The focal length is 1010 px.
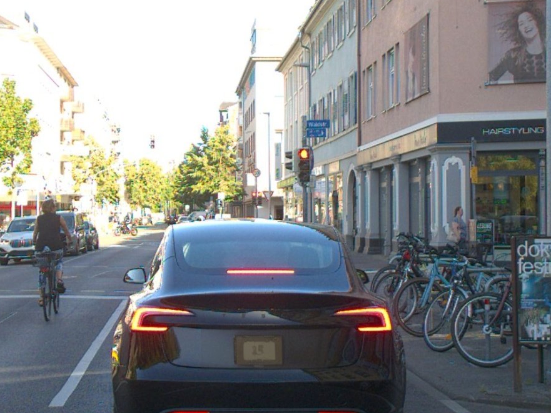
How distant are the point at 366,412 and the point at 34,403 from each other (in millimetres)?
3396

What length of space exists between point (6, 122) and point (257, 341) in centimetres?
4004

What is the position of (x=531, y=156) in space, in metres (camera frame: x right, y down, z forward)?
(7.39, -1.38, 29.60)

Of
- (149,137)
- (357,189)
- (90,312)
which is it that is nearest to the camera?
(90,312)

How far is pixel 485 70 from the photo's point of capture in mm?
27413

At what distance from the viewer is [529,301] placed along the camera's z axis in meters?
8.68

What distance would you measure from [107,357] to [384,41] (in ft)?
85.2

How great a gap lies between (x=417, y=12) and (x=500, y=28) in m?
3.71

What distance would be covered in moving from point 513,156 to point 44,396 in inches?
851

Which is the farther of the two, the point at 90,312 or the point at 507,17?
the point at 507,17

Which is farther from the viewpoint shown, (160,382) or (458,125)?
(458,125)

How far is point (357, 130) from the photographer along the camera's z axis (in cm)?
4090

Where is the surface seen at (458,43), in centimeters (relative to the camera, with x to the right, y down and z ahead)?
(494, -421, 2760)

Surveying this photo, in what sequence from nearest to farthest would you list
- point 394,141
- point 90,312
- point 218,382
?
1. point 218,382
2. point 90,312
3. point 394,141

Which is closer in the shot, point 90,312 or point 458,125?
point 90,312

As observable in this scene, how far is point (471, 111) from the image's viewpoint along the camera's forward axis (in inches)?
1082

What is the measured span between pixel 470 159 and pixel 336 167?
18.7 m

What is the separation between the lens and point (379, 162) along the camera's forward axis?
36.2m

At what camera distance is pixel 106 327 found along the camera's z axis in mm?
13433

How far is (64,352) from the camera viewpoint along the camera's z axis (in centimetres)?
1107

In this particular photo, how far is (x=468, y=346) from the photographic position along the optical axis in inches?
408

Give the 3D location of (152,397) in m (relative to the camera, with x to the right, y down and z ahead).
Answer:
(-0.69, 1.04, 5.70)

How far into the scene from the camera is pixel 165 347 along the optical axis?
19.3 feet
